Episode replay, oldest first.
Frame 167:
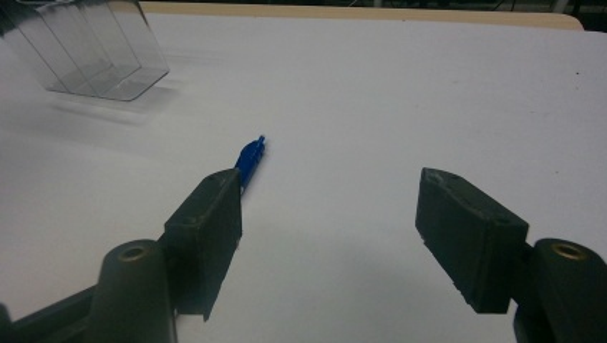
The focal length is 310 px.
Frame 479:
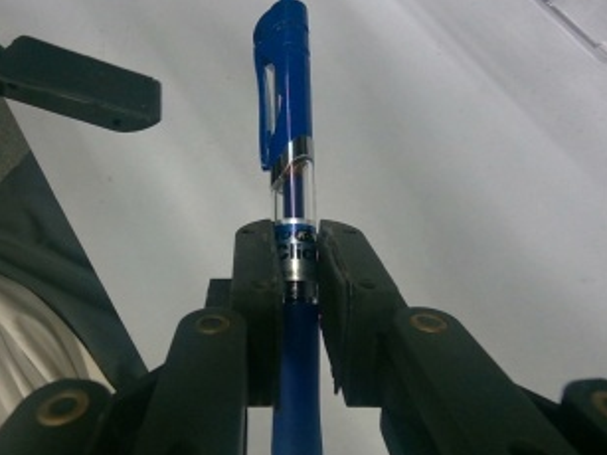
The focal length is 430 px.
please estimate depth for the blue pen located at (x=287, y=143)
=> 9.3 centimetres from the camera.
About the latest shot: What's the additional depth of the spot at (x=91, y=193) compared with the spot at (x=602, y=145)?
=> That's about 5.4 centimetres.
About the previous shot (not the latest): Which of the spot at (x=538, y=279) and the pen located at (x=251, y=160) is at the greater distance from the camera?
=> It's the pen located at (x=251, y=160).
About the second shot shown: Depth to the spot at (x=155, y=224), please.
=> It's roughly 23.7 centimetres from the lens.
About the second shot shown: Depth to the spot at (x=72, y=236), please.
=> I'd say 27.4 centimetres.
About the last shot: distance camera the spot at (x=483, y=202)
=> Somewhere near 20.2 centimetres.
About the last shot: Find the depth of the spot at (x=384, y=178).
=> About 21.3 centimetres.
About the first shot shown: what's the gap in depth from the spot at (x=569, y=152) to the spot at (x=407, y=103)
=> Something like 5.3 centimetres.
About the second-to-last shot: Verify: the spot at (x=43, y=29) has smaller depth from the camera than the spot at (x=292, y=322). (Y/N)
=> N
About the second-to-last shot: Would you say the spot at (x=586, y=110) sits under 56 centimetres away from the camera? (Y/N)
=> Y
